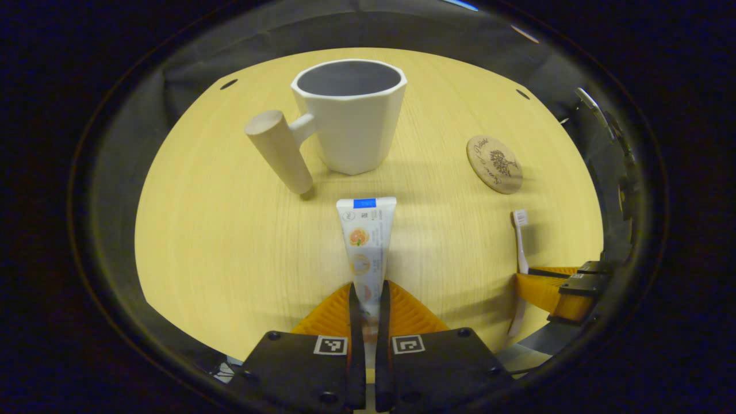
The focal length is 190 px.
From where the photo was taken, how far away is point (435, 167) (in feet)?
0.655

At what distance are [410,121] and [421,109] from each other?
0.043m

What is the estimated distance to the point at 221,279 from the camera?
0.148 metres

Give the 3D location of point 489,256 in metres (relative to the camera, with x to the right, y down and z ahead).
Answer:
(0.137, 0.061, 0.167)

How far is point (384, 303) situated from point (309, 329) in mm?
51

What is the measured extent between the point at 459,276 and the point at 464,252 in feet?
0.100

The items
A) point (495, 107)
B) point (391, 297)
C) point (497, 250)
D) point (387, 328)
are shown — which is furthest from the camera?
point (495, 107)

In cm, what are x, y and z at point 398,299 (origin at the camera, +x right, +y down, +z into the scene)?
(2.0, 6.8, 10.6)

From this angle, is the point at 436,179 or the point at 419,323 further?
the point at 436,179

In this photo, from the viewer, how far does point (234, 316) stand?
0.135 m

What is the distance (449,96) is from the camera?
0.814ft

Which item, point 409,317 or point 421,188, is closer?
point 409,317

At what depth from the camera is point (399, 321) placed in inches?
3.13

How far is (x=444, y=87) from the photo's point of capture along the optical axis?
25.7cm

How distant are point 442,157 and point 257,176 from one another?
227 millimetres

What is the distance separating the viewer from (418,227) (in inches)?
6.96

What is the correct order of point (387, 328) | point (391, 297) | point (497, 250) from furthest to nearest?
point (497, 250), point (391, 297), point (387, 328)

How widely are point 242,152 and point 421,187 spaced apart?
0.242 metres

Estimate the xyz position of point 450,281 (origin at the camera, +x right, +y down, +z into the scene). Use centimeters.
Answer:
(8.4, 8.4, 15.9)

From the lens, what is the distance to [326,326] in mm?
75

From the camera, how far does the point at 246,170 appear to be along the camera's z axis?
0.191 m

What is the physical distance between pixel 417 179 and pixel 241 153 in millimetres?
237

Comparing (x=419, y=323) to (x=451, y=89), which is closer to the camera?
(x=419, y=323)
